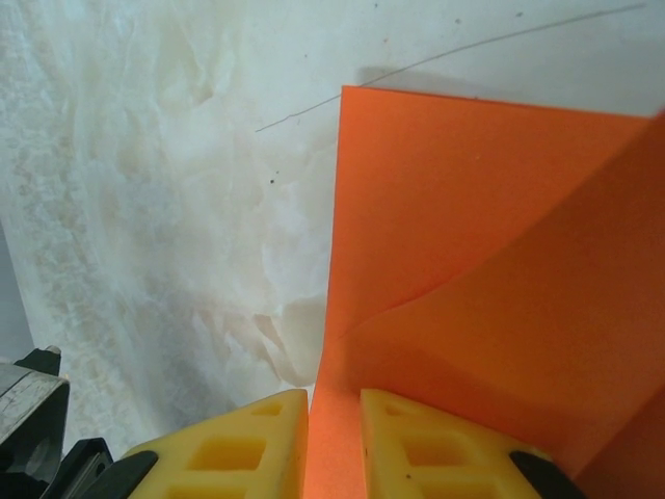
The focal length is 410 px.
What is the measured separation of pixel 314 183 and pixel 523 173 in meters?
0.047

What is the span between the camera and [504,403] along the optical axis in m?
0.068

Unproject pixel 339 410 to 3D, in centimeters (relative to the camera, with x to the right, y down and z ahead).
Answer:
(0.2, 3.7, 9.7)

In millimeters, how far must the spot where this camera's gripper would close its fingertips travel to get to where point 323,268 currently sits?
32

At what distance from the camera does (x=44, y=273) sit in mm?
340

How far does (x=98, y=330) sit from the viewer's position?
0.257 metres

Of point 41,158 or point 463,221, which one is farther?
point 41,158

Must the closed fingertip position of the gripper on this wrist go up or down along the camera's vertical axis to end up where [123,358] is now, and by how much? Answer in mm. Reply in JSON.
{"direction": "down", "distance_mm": 24}

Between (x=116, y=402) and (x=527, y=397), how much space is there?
0.897ft

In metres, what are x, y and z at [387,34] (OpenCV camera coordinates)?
(0.010, -0.039, 0.073)

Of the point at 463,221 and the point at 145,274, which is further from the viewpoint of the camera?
the point at 145,274

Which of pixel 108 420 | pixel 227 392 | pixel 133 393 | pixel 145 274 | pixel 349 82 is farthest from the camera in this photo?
pixel 108 420

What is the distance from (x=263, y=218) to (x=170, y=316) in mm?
84

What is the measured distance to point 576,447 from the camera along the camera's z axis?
0.203 feet

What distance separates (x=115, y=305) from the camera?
219 millimetres

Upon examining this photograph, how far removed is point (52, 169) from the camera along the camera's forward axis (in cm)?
25.0

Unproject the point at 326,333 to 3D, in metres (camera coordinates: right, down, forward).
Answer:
(-0.001, 0.020, 0.101)

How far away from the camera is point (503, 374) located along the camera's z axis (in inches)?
2.64

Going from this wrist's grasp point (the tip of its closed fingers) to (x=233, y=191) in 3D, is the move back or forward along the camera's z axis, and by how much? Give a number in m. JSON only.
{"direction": "forward", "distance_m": 0.024}

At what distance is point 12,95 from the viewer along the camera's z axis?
0.278m

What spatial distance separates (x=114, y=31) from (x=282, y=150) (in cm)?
10.1

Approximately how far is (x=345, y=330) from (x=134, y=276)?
13.7 centimetres

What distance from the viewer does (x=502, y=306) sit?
65mm

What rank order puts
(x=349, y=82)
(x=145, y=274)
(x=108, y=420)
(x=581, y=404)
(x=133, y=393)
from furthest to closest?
1. (x=108, y=420)
2. (x=133, y=393)
3. (x=145, y=274)
4. (x=349, y=82)
5. (x=581, y=404)

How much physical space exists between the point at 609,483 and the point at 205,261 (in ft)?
0.390

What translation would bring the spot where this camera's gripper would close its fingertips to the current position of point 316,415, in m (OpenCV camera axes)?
(-0.005, 0.006, 0.011)
